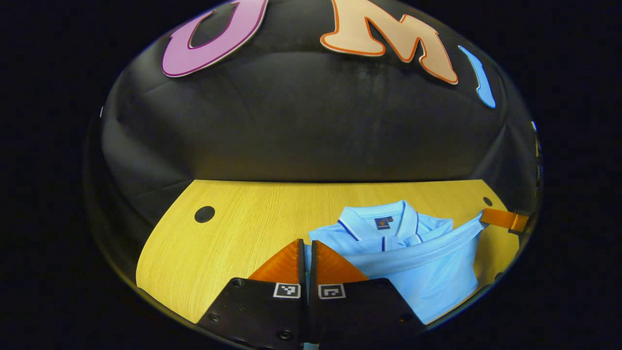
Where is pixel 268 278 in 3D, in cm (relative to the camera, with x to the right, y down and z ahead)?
(-2.6, 7.1, 7.5)

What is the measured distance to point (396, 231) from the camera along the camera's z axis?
239 mm

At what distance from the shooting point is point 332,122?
25.5cm

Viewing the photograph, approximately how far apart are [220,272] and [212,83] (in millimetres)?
352

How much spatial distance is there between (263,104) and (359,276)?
0.282 meters

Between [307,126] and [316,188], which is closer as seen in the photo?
[307,126]

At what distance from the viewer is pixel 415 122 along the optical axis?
0.785 ft

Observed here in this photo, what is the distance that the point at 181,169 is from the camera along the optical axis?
317mm

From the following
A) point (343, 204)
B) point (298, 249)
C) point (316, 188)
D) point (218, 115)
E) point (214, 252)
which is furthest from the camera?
point (316, 188)

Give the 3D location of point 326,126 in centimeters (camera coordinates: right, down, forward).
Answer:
(2.9, -10.2, 26.0)

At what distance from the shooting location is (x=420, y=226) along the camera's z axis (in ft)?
0.753

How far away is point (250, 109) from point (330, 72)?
151 mm

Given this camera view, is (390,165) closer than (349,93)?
No

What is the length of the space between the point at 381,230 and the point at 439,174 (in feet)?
0.921

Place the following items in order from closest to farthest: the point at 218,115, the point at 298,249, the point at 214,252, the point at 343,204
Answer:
the point at 298,249, the point at 214,252, the point at 218,115, the point at 343,204

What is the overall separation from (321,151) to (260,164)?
132 mm

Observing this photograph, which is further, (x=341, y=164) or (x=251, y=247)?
(x=341, y=164)

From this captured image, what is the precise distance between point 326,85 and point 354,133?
11.3cm

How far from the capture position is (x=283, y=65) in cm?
18.0

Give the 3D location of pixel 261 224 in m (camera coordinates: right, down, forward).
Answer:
(-0.088, 0.097, 0.257)

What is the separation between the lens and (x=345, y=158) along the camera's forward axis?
30.6 centimetres

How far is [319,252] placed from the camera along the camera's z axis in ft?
0.372

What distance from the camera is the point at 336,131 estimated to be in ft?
0.880
